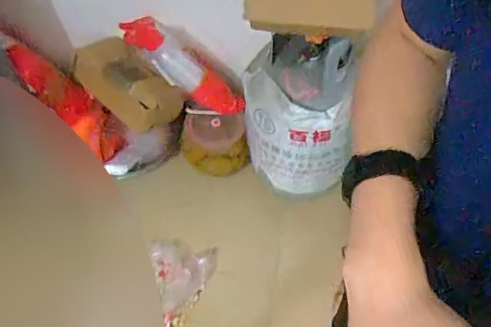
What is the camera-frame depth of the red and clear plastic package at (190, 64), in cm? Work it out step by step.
Edges: (126, 21), (239, 112)
Real size parallel to the image plane ≈ 42.2 cm
Size in the image = √((239 − 126)² + (112 − 21)²) = 145 px
Focal length ≈ 480 px
Distance from the camera = focal length × real size / size in the image = 480 × 42.2 / 145 = 139.7 cm
